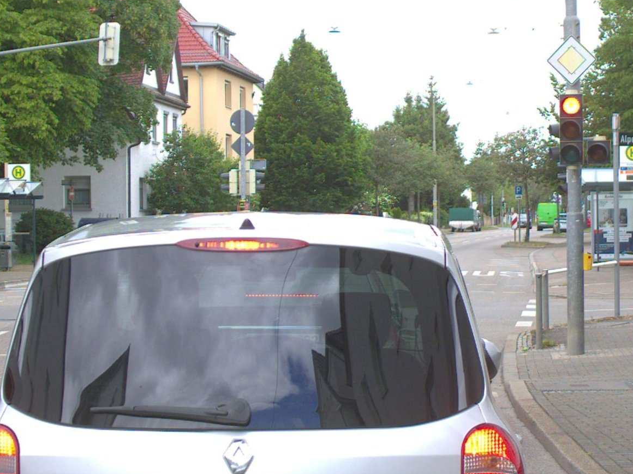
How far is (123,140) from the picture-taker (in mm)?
69103

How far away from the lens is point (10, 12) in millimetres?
61910

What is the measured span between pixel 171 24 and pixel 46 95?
27.8 ft

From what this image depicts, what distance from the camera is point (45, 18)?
6315 cm

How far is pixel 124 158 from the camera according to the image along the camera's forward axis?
78.9 metres

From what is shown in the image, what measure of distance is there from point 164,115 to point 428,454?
71.9m

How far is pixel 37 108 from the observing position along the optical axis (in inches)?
2450

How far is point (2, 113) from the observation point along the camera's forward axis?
61848 millimetres

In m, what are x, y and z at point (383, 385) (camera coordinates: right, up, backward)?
(0.18, -0.39, -4.89)

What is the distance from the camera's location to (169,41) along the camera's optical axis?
6895 centimetres

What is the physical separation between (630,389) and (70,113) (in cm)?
4819

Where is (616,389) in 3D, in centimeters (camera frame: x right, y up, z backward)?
(265, -134, -1646)

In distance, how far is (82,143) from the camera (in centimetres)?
6713

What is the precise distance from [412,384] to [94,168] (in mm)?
75037

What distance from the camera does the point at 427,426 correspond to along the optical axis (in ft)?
15.7

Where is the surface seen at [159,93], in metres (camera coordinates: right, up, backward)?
(-5.79, 5.24, -69.02)
